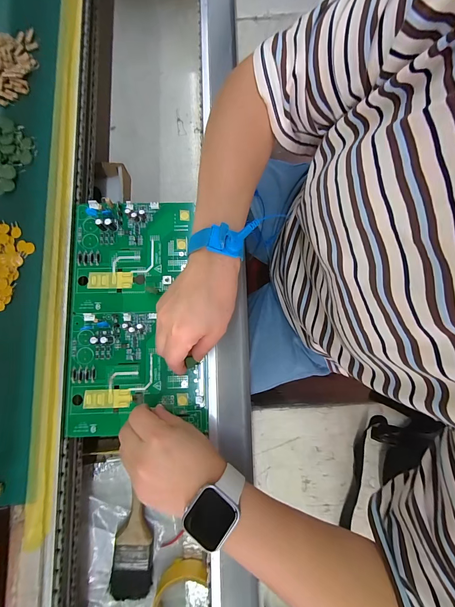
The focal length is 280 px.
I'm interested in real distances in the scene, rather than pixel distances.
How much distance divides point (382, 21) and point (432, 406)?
28.6 centimetres

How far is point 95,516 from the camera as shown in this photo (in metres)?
0.36

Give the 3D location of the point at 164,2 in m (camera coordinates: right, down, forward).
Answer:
(-0.111, -0.535, 0.494)

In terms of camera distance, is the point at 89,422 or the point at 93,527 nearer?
the point at 89,422

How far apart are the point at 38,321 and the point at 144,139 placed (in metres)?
0.34

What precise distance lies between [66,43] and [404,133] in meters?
0.42

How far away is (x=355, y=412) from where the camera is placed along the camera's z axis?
1.777 feet

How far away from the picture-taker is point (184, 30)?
0.51 metres

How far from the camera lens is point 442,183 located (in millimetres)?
193

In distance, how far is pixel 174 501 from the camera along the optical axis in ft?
0.77

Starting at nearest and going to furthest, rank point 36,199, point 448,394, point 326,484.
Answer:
1. point 448,394
2. point 36,199
3. point 326,484

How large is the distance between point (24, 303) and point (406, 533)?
17.57 inches

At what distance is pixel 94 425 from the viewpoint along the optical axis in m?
0.32

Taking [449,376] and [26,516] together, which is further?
[26,516]

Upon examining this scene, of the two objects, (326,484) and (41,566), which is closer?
(41,566)

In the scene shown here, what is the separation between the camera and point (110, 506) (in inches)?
14.59

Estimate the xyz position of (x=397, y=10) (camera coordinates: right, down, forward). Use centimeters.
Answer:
(11.8, -20.3, 19.2)

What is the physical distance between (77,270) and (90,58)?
32.4cm

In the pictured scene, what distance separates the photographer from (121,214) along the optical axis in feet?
1.14

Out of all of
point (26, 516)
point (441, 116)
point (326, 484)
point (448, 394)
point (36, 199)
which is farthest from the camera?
point (326, 484)

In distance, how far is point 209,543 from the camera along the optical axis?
0.719 feet

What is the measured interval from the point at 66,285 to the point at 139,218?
0.391 feet

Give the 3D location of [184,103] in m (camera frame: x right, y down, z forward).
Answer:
(-0.075, -0.351, 0.487)
